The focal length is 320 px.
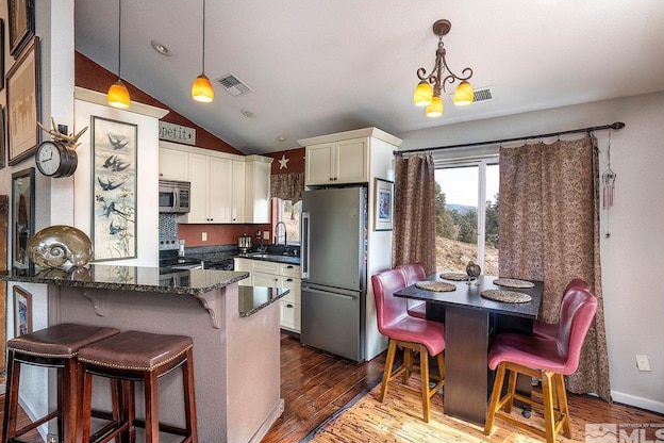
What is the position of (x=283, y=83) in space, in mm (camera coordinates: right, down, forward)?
(-494, -1411, 3292)

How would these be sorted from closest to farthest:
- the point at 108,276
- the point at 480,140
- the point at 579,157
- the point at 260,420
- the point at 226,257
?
the point at 108,276 < the point at 260,420 < the point at 579,157 < the point at 480,140 < the point at 226,257

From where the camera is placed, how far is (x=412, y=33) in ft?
7.81

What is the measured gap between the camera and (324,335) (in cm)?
349

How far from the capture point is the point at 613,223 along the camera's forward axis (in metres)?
2.63

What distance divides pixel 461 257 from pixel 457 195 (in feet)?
2.16

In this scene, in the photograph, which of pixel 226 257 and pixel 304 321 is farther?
pixel 226 257

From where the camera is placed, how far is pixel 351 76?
2.97 meters

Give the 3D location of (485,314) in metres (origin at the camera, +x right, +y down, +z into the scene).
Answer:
(1.08, 0.65, 2.26)

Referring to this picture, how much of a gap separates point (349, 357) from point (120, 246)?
7.81 ft

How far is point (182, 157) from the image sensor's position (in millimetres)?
4123

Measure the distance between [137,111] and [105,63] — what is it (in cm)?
144

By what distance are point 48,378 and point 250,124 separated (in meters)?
3.28

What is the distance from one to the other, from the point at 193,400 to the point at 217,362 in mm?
215

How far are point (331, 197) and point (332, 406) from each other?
191cm

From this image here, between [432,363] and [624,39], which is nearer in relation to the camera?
[624,39]

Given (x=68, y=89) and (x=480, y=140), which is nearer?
(x=68, y=89)

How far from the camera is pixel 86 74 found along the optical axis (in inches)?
142

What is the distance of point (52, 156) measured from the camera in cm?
191

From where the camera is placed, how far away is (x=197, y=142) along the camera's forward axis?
4.58 m

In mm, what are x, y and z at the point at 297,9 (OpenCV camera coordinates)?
(-258, -1591, 2408)

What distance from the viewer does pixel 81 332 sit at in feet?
5.53

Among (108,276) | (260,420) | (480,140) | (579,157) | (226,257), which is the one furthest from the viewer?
(226,257)
